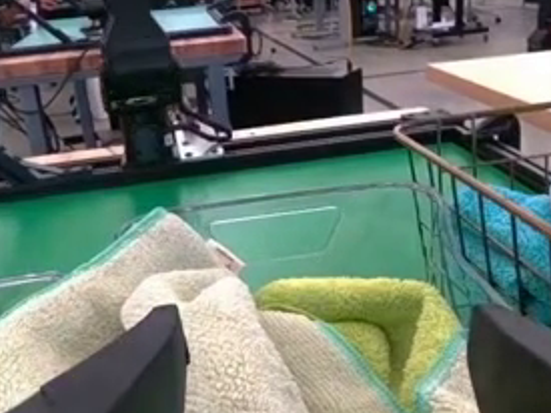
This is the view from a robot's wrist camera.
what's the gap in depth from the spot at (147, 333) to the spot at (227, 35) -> 203.9 cm
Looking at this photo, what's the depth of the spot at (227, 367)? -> 18.3 cm
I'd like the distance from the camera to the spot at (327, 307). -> 34.5 cm
